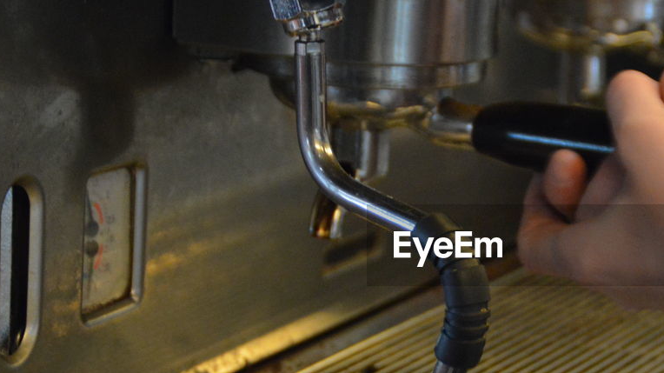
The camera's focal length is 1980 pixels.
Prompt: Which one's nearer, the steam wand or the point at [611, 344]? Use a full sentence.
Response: Between the steam wand and the point at [611, 344], the lens is nearest to the steam wand.

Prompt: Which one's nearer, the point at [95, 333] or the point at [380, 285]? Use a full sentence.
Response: Between the point at [95, 333] and the point at [380, 285], the lens is nearest to the point at [95, 333].

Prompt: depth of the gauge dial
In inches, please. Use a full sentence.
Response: From the lens, the gauge dial is about 33.9 inches away.

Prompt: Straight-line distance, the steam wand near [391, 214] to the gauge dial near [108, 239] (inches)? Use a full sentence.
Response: From the steam wand near [391, 214] to the gauge dial near [108, 239] it is 7.8 inches.

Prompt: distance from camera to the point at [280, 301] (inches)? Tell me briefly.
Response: The depth of the point at [280, 301] is 38.3 inches.

